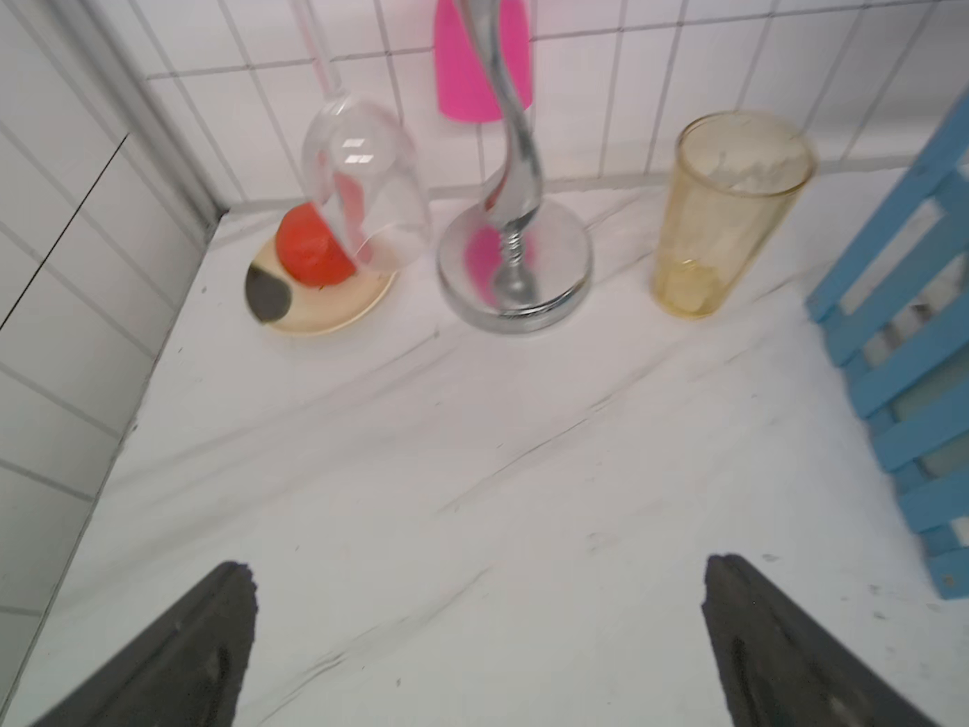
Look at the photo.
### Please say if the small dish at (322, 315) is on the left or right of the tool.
Left.

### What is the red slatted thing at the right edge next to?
It's blue, not red; it's near the yellowish tumbler

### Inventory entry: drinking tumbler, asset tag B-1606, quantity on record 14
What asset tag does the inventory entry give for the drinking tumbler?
B-1606

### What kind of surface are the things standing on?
A white, marble-look surface with grey veins

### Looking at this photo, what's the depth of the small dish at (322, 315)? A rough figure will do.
0.42 m.

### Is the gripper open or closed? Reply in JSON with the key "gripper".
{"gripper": "open"}

